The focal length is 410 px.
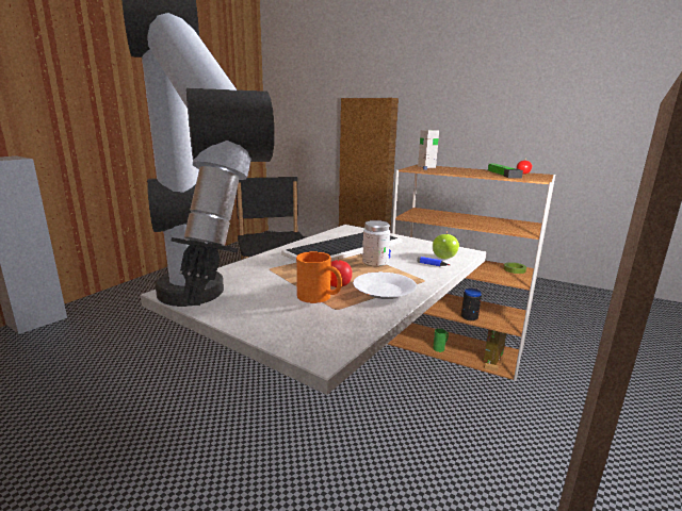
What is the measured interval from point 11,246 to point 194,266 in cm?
236.6

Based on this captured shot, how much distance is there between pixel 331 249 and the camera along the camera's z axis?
1.156m

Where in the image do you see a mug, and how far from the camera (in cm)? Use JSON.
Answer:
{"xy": [315, 277], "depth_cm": 84.7}

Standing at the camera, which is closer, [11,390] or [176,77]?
[176,77]

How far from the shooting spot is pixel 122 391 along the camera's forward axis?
77.27 inches

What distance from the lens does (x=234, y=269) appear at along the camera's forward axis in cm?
104.2

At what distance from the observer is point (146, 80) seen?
732mm

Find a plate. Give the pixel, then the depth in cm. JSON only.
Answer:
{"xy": [385, 284], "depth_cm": 95.8}

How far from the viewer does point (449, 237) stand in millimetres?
1125

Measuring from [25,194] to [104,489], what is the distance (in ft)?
5.669

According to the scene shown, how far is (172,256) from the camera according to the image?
32.90 inches

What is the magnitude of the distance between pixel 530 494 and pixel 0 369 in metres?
2.498

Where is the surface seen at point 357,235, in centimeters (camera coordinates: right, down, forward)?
(5.2, -6.2, 129.4)

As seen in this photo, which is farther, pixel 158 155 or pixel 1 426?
pixel 1 426

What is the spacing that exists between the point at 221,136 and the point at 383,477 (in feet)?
4.605

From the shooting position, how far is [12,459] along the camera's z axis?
1.569 m

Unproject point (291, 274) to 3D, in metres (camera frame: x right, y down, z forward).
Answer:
(-0.122, 0.046, 1.020)

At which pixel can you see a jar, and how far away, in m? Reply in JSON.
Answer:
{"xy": [375, 243], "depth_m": 1.053}

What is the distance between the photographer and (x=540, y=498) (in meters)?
1.453

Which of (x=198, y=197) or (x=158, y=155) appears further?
(x=158, y=155)
